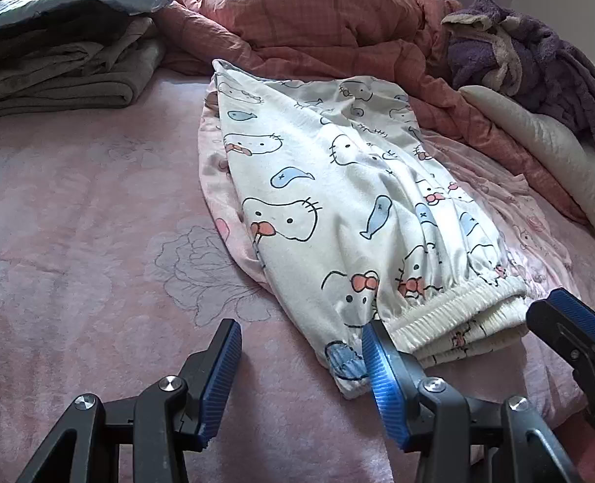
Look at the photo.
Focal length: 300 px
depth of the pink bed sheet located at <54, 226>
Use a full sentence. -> The pink bed sheet located at <54, 226> has a depth from the camera of 0.14 metres.
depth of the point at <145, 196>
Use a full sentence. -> The point at <145, 196> has a depth from the camera of 0.18 metres.
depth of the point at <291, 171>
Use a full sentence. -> The point at <291, 171> has a depth from the camera of 0.20 metres.
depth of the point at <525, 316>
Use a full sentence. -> The point at <525, 316> has a depth from the camera of 0.13 metres.
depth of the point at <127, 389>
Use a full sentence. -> The point at <127, 389> has a depth from the camera of 0.10 metres.
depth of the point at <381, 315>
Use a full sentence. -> The point at <381, 315> has a depth from the camera of 0.13 metres.
